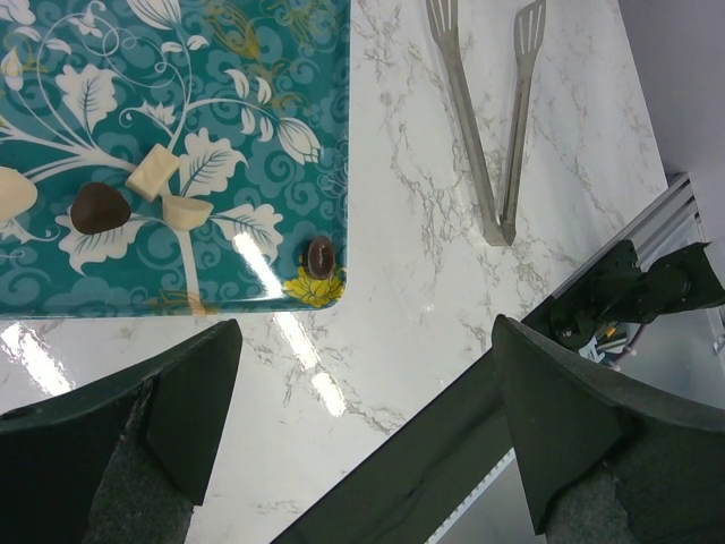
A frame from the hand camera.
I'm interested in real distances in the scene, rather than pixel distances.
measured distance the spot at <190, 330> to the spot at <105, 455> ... 268mm.
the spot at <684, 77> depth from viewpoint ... 635mm.
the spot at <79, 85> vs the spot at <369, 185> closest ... The spot at <79, 85>.
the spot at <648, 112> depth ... 687mm.
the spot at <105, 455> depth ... 75mm.
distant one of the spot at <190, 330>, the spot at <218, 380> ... The spot at <190, 330>.
